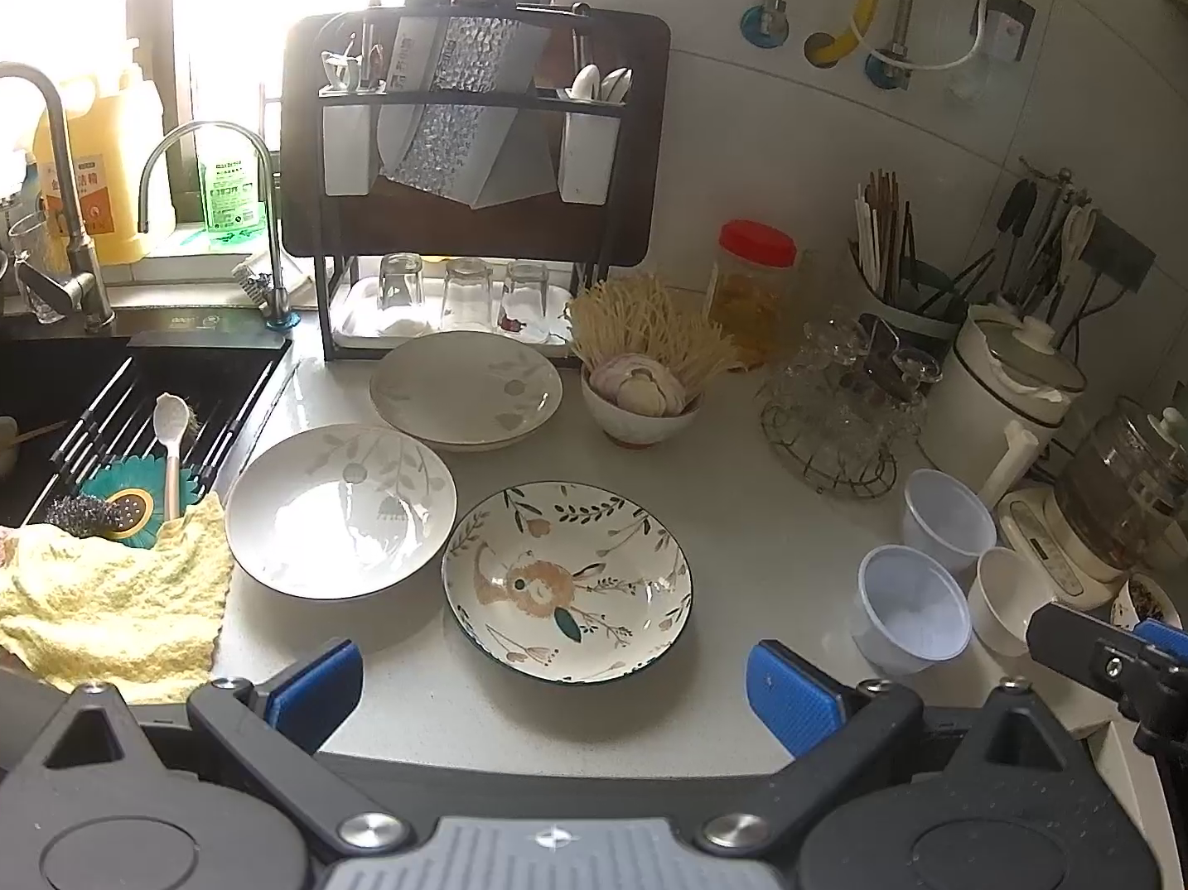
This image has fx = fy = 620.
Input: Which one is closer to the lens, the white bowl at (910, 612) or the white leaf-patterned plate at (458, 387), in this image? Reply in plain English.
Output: The white bowl, I think.
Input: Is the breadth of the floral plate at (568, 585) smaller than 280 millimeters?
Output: yes
